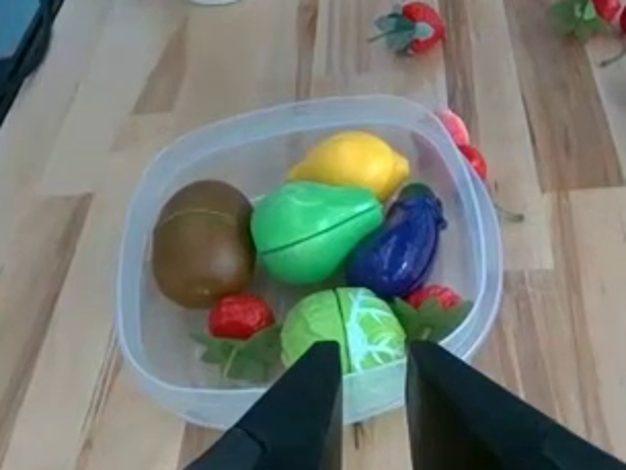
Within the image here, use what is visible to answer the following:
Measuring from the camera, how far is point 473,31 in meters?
0.451

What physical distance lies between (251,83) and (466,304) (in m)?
0.245

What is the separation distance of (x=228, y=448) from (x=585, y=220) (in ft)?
1.008

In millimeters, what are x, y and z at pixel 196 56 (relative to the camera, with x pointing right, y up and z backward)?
(-85, 130, -494)

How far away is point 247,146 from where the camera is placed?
1.302 feet

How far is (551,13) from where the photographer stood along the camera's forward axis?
1.469 feet

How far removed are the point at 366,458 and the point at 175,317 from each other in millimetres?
124

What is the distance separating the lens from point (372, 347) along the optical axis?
25.9cm

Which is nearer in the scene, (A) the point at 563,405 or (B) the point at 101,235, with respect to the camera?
(A) the point at 563,405

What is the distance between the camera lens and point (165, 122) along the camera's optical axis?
0.450m

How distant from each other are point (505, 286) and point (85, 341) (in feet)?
0.707

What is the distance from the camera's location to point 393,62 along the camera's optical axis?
446 millimetres

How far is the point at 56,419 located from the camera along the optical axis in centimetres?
32.2

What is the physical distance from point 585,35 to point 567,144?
0.097 metres

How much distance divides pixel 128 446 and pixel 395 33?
294mm

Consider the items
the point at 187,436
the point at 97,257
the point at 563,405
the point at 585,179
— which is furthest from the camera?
the point at 97,257

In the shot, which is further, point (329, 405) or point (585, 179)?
point (585, 179)

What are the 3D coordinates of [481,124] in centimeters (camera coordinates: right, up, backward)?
(9.9, 6.5, -39.4)

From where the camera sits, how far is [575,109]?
387 mm

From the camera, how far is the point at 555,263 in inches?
12.79

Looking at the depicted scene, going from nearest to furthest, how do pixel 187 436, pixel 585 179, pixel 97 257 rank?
pixel 187 436 < pixel 585 179 < pixel 97 257

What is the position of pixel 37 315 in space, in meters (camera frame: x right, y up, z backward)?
(-0.150, -0.044, -0.365)
